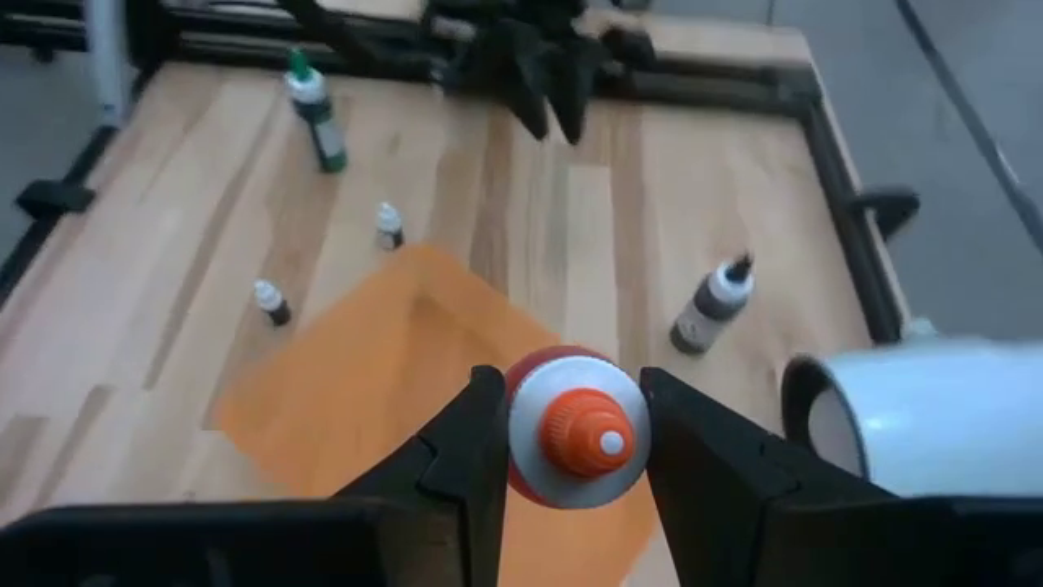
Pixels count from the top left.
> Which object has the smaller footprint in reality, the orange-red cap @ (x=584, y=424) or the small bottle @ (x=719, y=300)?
the orange-red cap
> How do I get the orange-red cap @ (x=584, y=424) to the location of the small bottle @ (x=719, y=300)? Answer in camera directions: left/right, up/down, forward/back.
right: 13.0 centimetres / up: 1.8 centimetres / forward: 29.0 centimetres
